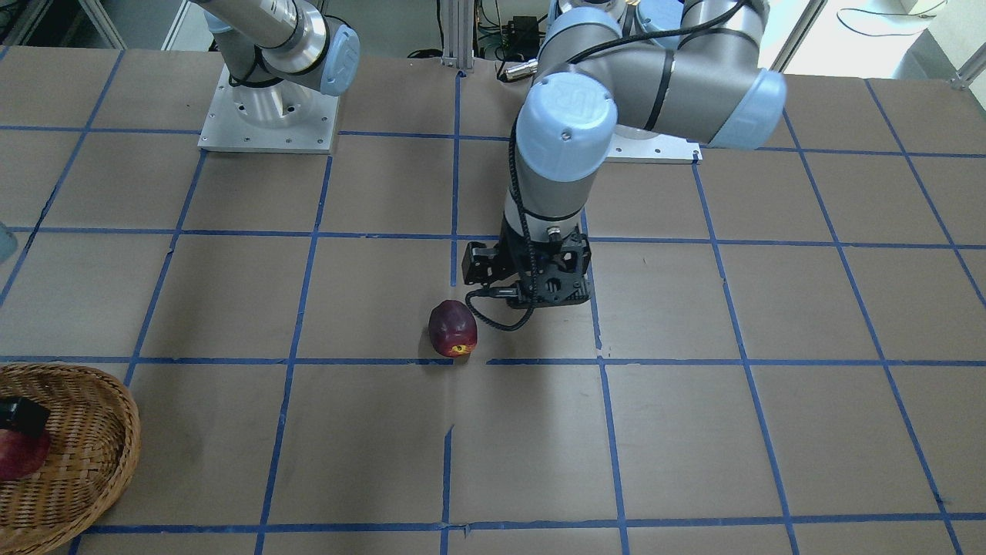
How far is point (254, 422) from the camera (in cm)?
79.5
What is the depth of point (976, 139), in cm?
115.4
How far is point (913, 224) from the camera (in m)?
1.036
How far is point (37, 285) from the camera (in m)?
0.884
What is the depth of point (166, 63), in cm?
115.8
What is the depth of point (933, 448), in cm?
82.2
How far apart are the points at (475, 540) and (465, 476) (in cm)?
8.4
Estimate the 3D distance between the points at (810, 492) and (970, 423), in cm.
30.3
